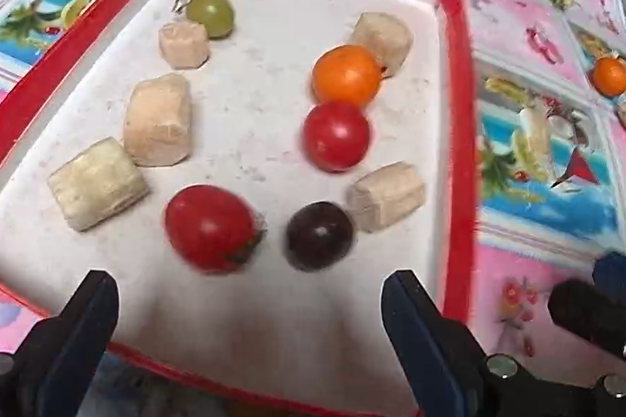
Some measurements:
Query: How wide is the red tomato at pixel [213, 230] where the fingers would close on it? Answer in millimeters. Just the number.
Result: 34
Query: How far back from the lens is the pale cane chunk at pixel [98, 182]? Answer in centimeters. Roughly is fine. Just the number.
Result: 15
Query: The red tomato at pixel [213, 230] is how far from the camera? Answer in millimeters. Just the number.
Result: 145
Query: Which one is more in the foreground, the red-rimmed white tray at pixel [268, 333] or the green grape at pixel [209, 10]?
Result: red-rimmed white tray
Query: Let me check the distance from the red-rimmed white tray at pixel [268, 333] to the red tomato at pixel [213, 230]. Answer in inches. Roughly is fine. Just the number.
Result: 2
